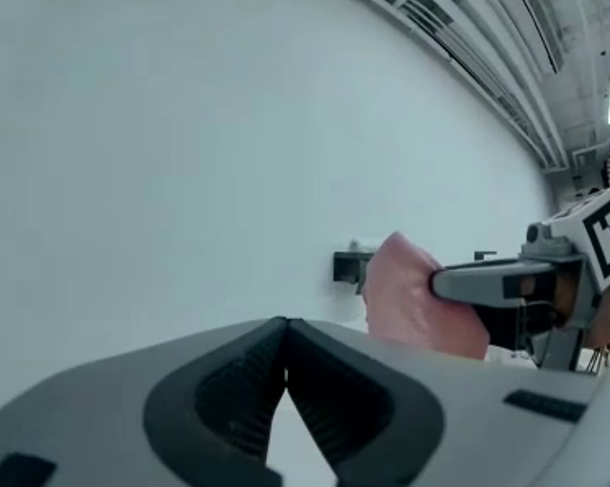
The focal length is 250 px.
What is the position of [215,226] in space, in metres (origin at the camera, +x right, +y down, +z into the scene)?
(-0.249, -0.044, 0.655)

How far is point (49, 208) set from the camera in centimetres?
41.9

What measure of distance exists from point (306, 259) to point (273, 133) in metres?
0.427

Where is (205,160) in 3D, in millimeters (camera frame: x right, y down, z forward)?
(-279, -227, 627)

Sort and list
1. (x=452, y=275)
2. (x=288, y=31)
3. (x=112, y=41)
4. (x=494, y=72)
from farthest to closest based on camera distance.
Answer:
1. (x=494, y=72)
2. (x=288, y=31)
3. (x=112, y=41)
4. (x=452, y=275)

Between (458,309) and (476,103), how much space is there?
95.13 inches

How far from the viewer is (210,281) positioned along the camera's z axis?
65.3 centimetres

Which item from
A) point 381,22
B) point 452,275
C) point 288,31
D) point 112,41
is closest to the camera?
point 452,275

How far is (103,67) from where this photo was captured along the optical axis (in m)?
0.442

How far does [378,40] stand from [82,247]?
1584 mm

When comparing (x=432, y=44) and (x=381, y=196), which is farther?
(x=432, y=44)

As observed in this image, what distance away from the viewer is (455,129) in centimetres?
143.8

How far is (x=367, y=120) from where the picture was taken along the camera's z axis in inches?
38.20

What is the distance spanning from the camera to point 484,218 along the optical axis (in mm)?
1639

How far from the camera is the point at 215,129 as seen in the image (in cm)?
63.7

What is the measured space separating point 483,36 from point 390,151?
132.0cm

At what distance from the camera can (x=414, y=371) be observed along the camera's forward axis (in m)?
0.074

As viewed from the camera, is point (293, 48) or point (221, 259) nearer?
point (221, 259)

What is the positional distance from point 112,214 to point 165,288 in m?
0.235

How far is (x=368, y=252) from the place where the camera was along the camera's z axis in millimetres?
817

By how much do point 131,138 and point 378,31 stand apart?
137.4 cm

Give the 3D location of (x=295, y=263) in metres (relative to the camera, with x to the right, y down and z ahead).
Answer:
(-0.031, 0.066, 0.791)

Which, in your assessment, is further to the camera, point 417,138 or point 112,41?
point 417,138
